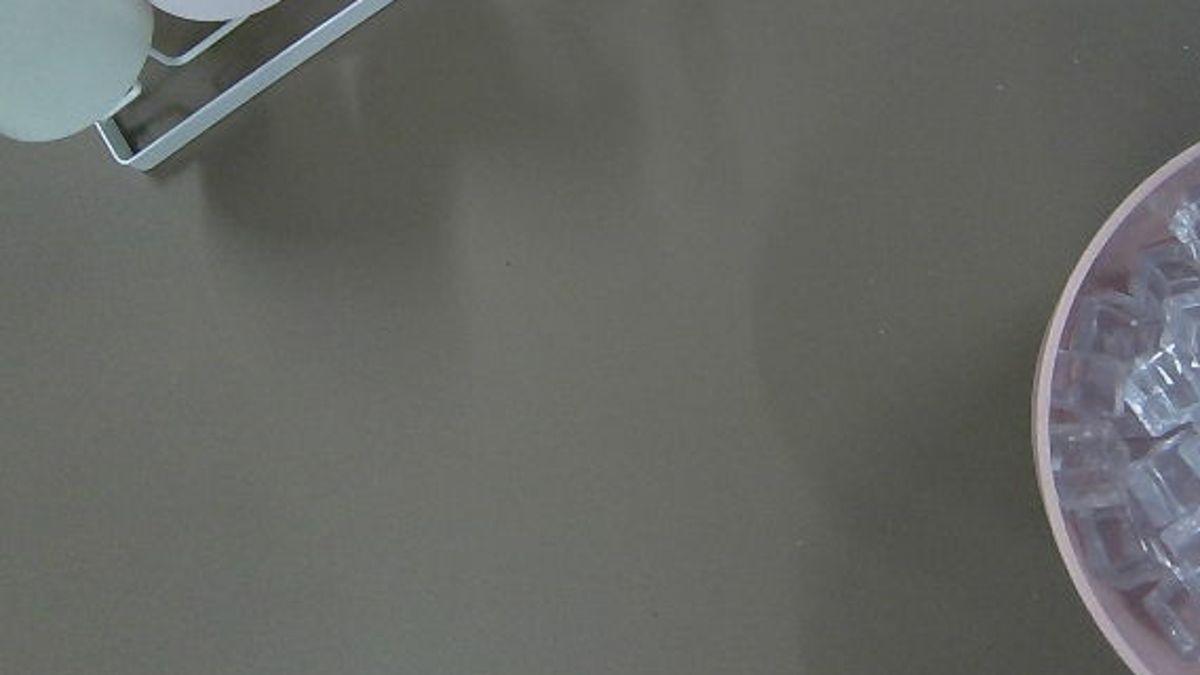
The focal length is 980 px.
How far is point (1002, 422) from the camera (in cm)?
38.0
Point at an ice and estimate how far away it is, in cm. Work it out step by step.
Pixel: (1089, 454)
Opposite edges: (1089, 422), (1089, 507)
Apparent size = 507 - 422 = 85 px
True size ≈ 2.7 cm
Distance = focal length × true size / apparent size = 980 × 2.7 / 85 = 31.1 cm
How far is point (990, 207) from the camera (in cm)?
39.1
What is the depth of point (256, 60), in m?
0.43
